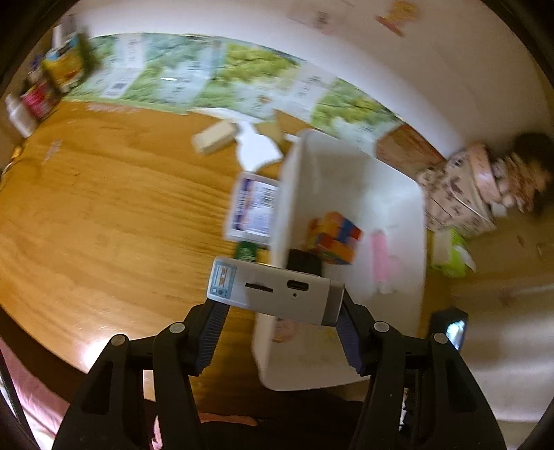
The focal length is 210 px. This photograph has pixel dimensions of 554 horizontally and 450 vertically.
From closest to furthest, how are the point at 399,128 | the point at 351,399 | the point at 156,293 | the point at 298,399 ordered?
the point at 156,293 → the point at 298,399 → the point at 351,399 → the point at 399,128

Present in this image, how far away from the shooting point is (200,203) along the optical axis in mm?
275

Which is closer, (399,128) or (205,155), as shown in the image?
(205,155)

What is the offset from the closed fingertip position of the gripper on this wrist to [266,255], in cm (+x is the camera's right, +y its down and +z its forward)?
(-1.3, -0.6, 13.0)

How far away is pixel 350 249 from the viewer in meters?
0.274

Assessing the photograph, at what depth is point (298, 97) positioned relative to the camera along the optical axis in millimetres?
346

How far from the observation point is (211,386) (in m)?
0.231

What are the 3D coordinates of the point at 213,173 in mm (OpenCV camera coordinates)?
(-91, -84, 288)

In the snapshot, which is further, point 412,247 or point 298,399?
point 412,247

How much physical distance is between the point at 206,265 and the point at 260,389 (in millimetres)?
200

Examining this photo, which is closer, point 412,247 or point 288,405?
point 288,405

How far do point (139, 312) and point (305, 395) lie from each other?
27.9 cm

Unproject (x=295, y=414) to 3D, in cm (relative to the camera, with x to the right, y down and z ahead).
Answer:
(2.9, 30.1, 25.5)

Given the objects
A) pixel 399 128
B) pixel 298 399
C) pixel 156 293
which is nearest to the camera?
pixel 156 293

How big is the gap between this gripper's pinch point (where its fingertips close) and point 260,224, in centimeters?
13.9

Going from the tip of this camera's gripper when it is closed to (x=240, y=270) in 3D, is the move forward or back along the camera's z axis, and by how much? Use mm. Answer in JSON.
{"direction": "back", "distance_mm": 45}

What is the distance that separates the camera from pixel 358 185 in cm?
35.4

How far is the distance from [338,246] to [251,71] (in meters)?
0.329

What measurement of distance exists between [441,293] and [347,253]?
40.3cm

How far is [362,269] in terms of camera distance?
0.337m

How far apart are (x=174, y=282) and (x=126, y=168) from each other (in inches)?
7.12

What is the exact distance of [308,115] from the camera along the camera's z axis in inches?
14.40

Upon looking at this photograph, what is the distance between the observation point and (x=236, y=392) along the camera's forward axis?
9.43 inches

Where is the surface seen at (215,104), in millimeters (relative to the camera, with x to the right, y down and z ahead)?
(-105, -218, 308)

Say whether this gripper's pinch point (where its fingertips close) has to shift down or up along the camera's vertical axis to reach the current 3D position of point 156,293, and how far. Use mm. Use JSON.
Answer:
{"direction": "down", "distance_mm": 45}

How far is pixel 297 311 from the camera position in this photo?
0.082 m

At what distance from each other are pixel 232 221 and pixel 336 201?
182 mm
